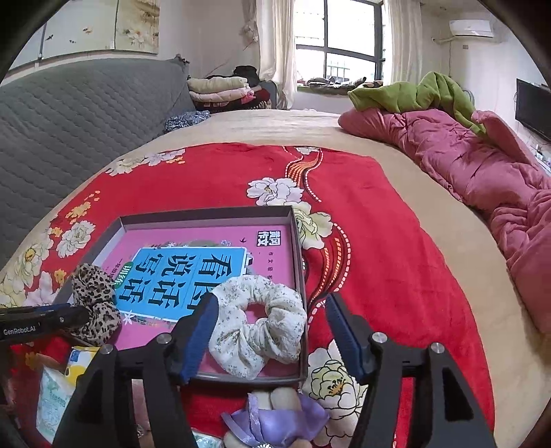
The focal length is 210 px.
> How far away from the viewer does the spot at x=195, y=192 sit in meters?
0.39 m
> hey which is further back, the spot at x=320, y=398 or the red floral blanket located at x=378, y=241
the red floral blanket located at x=378, y=241
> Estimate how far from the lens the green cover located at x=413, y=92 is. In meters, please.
0.60 m
